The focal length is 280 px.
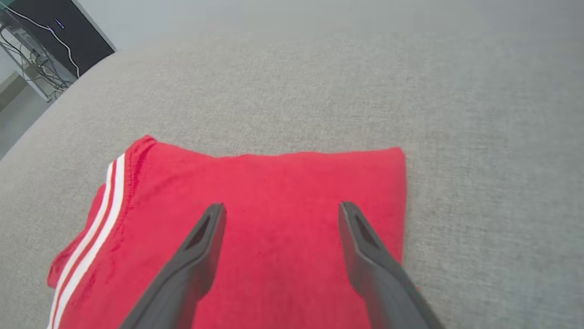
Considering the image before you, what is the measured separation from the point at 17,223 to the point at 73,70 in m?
1.373

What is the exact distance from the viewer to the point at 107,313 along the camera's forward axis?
5.72 inches

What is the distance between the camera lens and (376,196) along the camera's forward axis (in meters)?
0.141

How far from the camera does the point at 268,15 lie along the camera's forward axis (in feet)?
1.232

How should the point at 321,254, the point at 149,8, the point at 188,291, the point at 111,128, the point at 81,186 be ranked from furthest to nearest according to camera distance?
the point at 149,8
the point at 111,128
the point at 81,186
the point at 321,254
the point at 188,291

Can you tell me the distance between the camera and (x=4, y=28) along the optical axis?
116.1 cm

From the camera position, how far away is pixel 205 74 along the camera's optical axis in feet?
1.078

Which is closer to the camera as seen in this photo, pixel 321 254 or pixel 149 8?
pixel 321 254

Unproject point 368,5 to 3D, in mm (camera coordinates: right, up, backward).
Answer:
(79, 165, -307)

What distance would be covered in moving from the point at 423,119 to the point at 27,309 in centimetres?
32.4

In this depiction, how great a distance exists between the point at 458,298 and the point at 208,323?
0.113 meters

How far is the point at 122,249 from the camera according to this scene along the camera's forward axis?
0.175 m

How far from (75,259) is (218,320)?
125 mm

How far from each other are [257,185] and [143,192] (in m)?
0.094

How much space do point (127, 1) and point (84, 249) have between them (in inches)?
34.11

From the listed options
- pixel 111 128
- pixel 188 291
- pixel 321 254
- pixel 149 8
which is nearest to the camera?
pixel 188 291

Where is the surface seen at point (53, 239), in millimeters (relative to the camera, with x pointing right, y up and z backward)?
(-220, -69, -240)

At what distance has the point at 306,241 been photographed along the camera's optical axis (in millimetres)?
137

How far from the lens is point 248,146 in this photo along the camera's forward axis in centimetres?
21.9

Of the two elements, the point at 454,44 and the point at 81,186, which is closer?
the point at 454,44

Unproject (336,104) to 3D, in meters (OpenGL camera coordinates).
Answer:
(0.033, 0.044, -0.214)

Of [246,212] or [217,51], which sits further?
[217,51]

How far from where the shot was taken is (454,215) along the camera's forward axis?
0.136m
